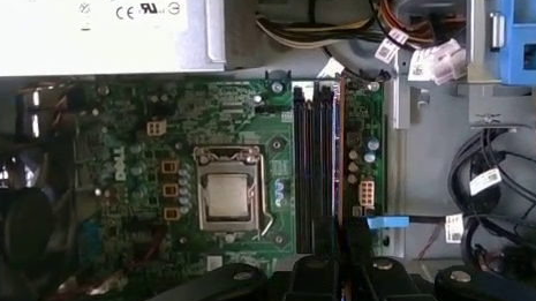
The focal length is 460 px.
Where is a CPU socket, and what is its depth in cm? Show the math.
Position in the image: (231, 185)
Edge pixels: (229, 147), (229, 231)
Size in the image = 231 − 147 = 84 px
Real size ≈ 6.5 cm
Depth = focal length × real size / size in the image = 460 × 6.5 / 84 = 35.6 cm
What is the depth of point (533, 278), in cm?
33.6
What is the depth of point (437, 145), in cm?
36.4
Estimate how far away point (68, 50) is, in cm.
19.9
